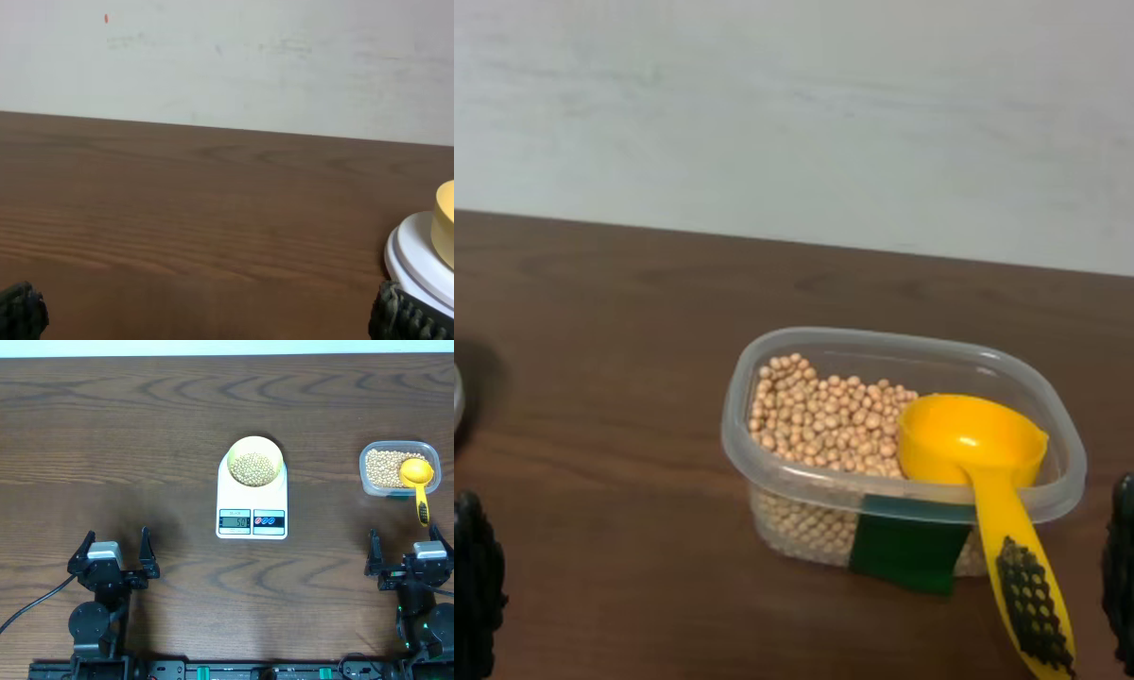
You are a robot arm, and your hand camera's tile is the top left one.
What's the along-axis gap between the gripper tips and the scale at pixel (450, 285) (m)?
0.140 meters
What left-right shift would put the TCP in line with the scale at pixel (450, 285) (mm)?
Right by 190 millimeters
